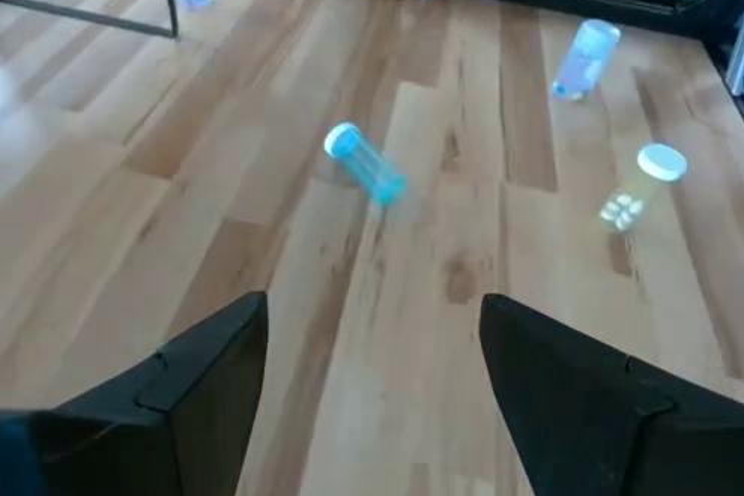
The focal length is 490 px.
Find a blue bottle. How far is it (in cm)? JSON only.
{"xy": [347, 146], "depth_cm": 34.0}
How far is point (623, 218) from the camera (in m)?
0.33
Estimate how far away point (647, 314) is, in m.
0.30
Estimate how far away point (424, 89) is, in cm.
42.2
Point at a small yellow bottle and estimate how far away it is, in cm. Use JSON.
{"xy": [662, 163], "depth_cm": 29.4}
